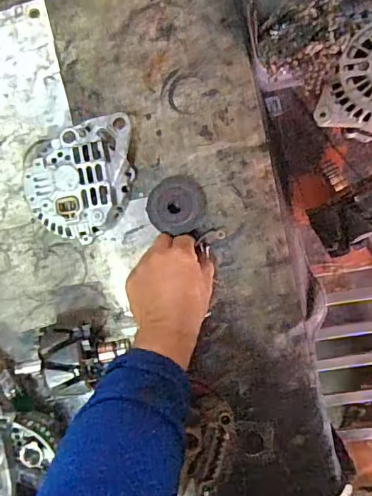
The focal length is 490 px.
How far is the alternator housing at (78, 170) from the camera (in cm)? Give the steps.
Opposite edges: (86, 120), (85, 245)
Physical size ≈ 15.6 cm
Size in pixels = √((86 − 85)² + (245 − 120)²) = 125 px
Depth = focal length × physical size / size in pixels = 490 × 15.6 / 125 = 61.2 cm
